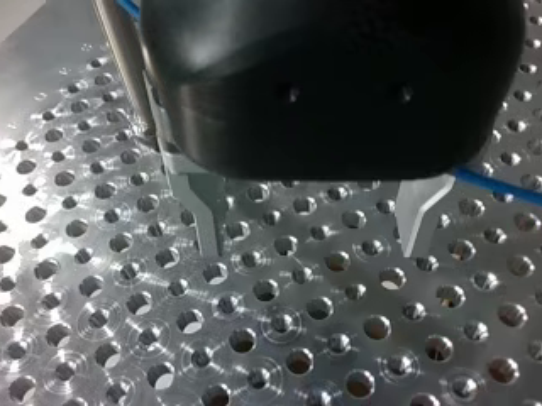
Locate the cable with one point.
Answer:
[539, 198]

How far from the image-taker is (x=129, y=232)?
20.1 centimetres

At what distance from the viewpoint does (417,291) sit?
177 millimetres

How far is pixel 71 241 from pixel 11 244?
2.4 cm

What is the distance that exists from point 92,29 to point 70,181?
0.108 metres

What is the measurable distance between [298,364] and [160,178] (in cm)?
9.8

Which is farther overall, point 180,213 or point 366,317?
point 180,213

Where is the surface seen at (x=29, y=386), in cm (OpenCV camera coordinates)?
(-7.8, 6.0, 16.7)

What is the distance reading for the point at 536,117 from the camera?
0.223m

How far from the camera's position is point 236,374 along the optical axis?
0.538 feet

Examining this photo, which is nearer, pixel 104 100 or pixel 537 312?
pixel 537 312

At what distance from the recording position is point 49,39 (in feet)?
0.922

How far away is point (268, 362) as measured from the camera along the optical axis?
0.544 ft

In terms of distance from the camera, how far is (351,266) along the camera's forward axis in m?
0.185

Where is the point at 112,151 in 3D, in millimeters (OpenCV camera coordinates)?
(-70, -23, 228)

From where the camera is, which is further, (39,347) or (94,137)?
(94,137)

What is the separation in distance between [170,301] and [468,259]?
10.7 cm

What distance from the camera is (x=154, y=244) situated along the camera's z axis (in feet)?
0.644
